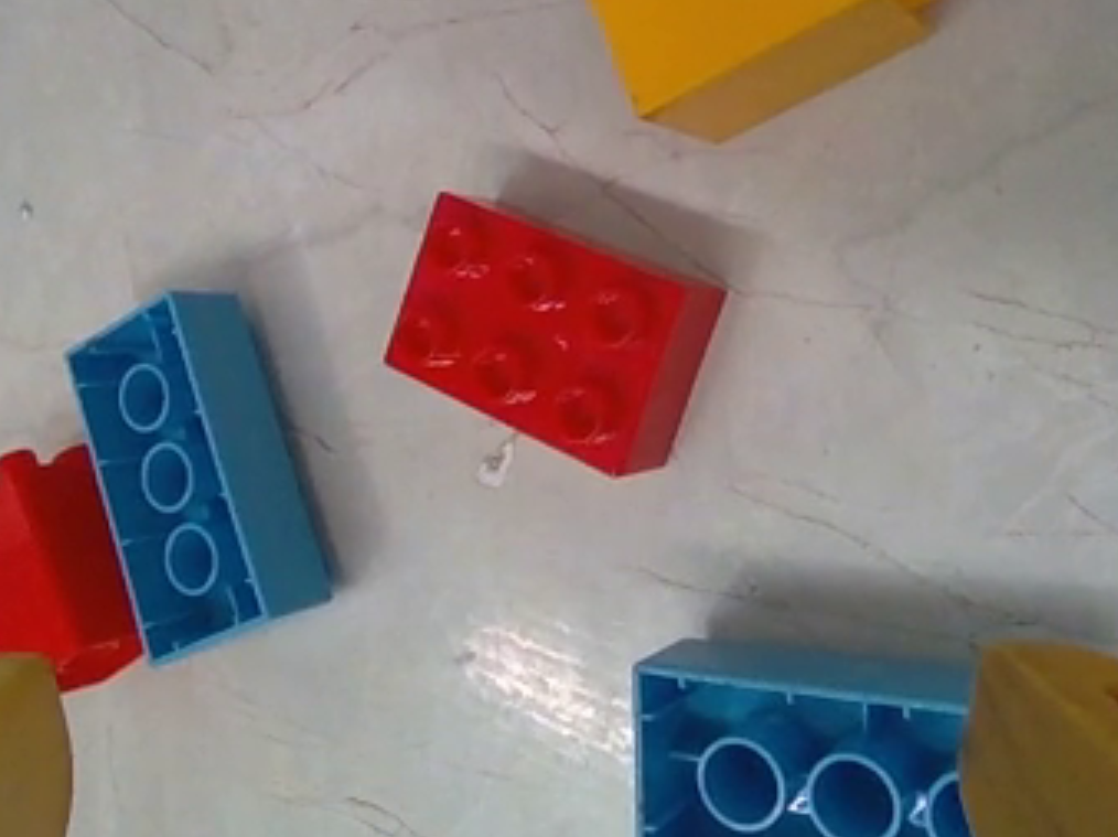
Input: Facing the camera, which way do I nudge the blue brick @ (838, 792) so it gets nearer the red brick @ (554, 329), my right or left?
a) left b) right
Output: b
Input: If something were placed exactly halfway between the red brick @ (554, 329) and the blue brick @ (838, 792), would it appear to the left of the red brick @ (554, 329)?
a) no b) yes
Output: a
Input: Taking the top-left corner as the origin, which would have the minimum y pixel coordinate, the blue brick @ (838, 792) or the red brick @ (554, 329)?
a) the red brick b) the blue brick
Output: a
